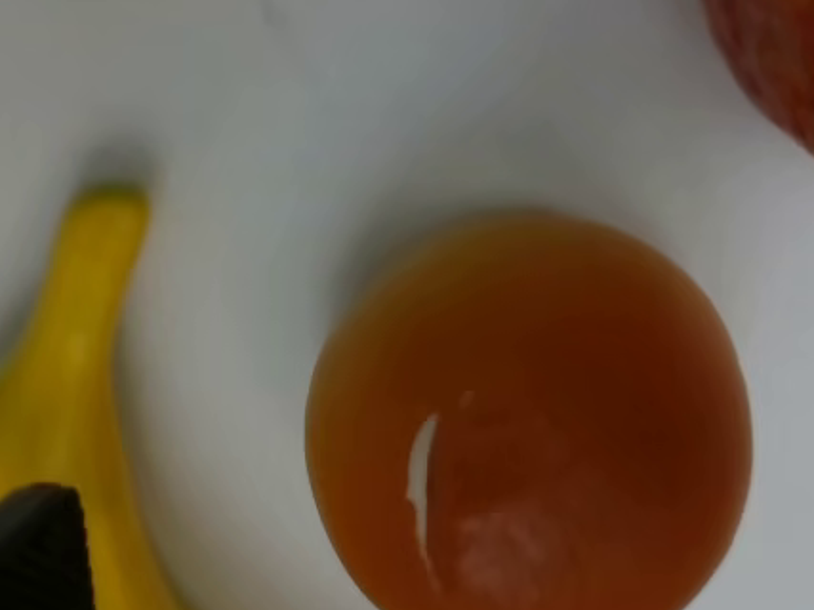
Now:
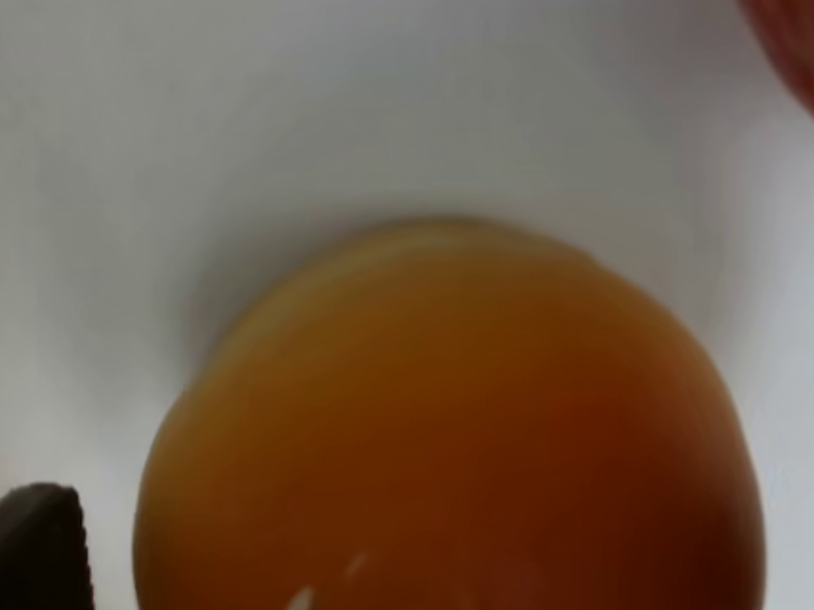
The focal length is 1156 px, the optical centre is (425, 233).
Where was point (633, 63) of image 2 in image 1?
[653, 97]
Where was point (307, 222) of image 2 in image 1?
[425, 209]
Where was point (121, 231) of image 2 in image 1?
[297, 214]
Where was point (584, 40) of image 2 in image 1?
[618, 81]
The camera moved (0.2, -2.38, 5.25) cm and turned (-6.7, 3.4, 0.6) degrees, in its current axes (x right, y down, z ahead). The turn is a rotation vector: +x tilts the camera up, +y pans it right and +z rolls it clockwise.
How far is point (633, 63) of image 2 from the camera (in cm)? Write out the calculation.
Match in image 1: (653, 97)
Lens distortion: small
Corrected for the turn = (653, 97) rotated by (6.7, -3.4, -0.6) degrees = (584, -43)
Parallax in y = -43 - 63 = -106 px
Pixels from centre = -43 - 233 = -276 px
Depth = (focal length × move down - pixels from centre × move ahead) / parallax = (1156 × (-2.38) - (-276) × 5.25) / (-106) = (-2751.28 - (-1449)) / (-106) = -1302.28 / (-106) = 12.3 cm
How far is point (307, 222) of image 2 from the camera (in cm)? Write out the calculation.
Match in image 1: (425, 209)
Lens distortion: small
Corrected for the turn = (425, 209) rotated by (6.7, -3.4, -0.6) degrees = (355, 73)
Parallax in y = 73 - 222 = -149 px
Pixels from centre = 73 - 233 = -160 px
Depth = (focal length × move down - pixels from centre × move ahead) / parallax = (1156 × (-2.38) - (-160) × 5.25) / (-149) = (-2751.28 - (-840)) / (-149) = -1911.28 / (-149) = 12.8 cm
